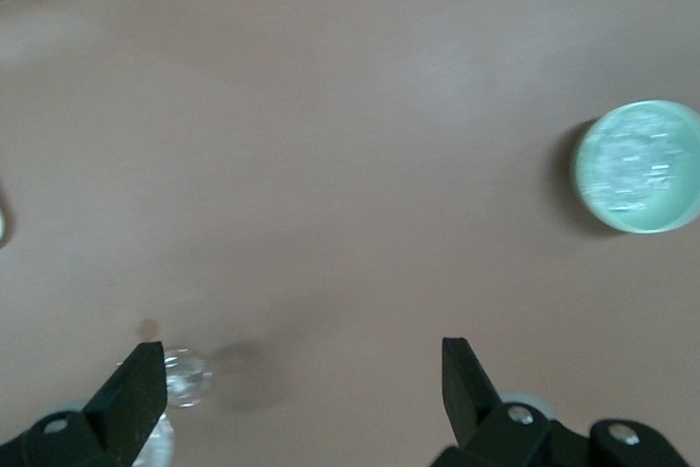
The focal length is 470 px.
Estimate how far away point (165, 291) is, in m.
0.541
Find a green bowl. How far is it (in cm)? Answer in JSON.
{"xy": [688, 181], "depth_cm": 48.7}
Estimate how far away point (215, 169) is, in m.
0.533
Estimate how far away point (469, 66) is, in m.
0.524
